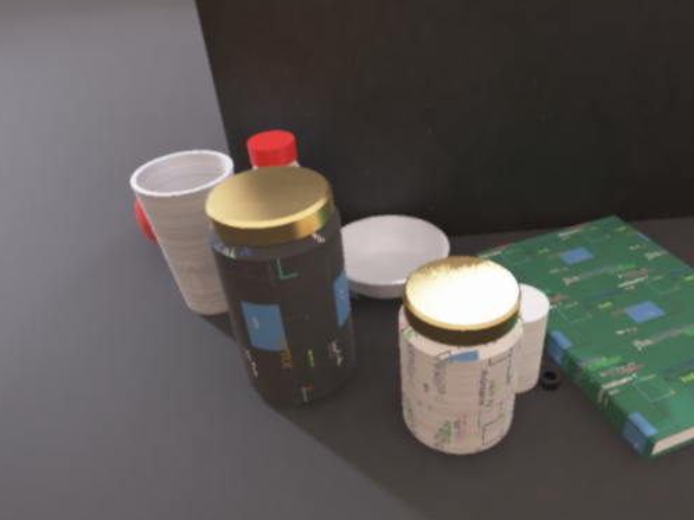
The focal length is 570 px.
[request] Depth of the book at pixel <655, 335> from the viewer, in inches? Return JSON.
[reply] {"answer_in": 14.1}
[request] need distance the jar at pixel <284, 280> to the cup at pixel <185, 220>
Use inches. Return JSON.
[reply] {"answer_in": 4.8}
[request] Compute the depth of the cup at pixel <185, 220> in camera coordinates. Use inches. Return JSON.
[reply] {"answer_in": 15.4}
